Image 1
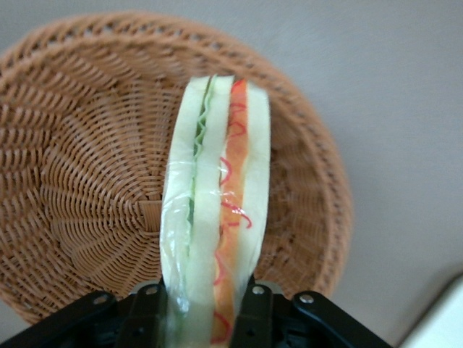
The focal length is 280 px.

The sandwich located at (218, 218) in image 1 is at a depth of 12.9 cm.
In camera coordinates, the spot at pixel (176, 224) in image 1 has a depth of 12.9 cm.
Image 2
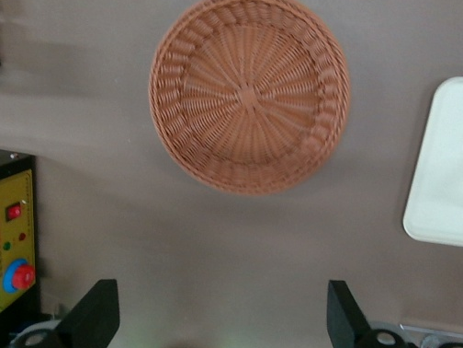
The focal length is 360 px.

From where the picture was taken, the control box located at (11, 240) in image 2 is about 61.0 cm away.
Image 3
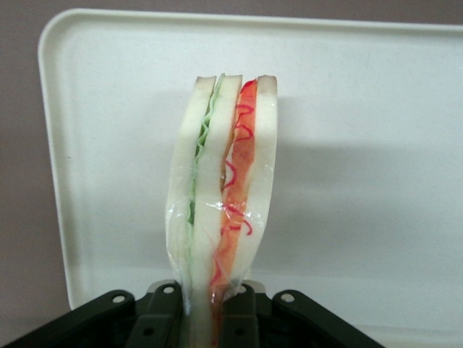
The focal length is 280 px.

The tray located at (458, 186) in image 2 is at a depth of 55.2 cm.
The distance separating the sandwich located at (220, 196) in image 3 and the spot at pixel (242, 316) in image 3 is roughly 4.4 cm.
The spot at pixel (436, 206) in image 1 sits 24.6 cm from the camera.
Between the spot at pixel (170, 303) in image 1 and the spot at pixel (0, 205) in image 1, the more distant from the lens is the spot at pixel (0, 205) in image 1.
